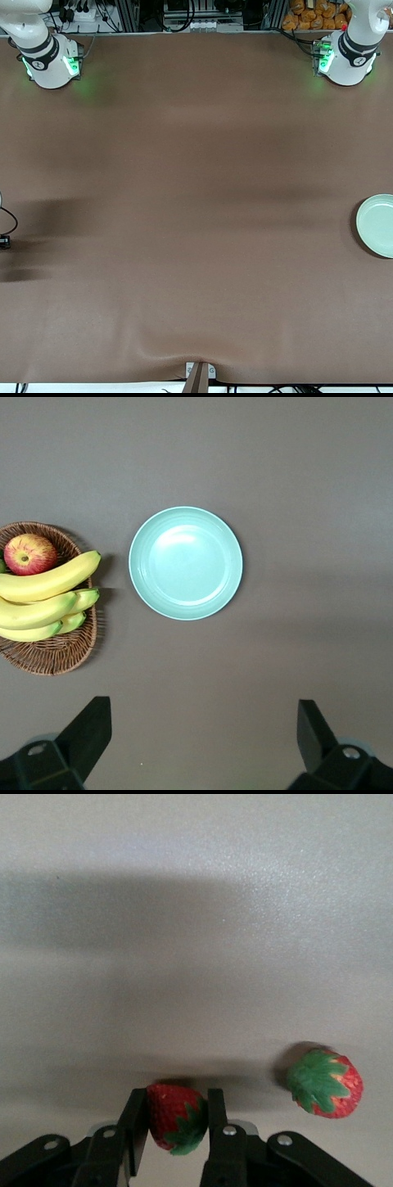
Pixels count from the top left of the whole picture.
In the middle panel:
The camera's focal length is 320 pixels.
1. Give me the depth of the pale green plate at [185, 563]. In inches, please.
22.7
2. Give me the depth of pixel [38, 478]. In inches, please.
22.9
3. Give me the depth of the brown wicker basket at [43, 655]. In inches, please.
24.7
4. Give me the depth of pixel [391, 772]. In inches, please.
3.8
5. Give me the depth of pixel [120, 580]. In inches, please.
23.6
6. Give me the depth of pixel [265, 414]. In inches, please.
20.5
